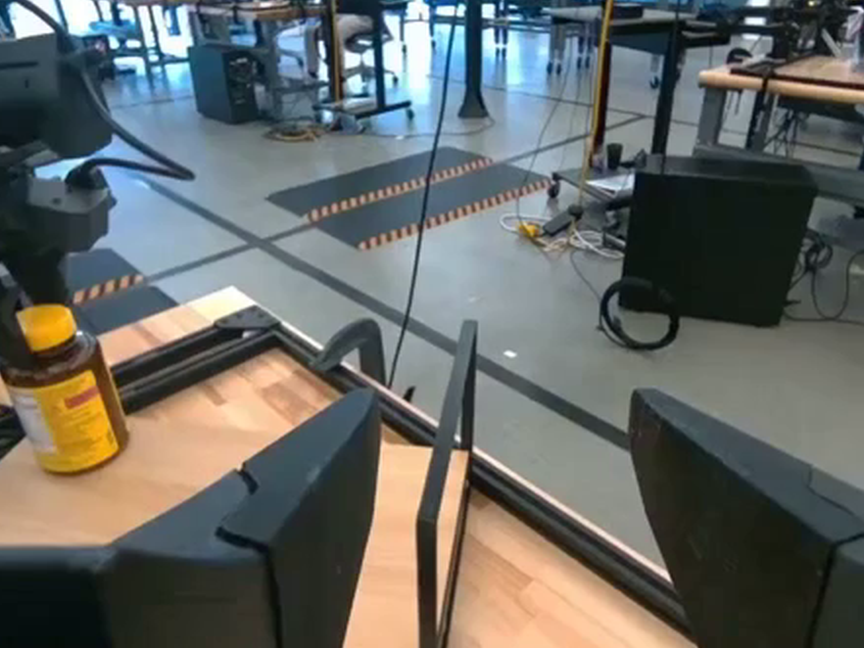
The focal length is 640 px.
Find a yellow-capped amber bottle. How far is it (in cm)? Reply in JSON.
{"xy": [67, 400], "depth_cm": 49.8}
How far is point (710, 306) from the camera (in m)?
2.387
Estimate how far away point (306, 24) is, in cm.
502.2
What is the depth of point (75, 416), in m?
0.506
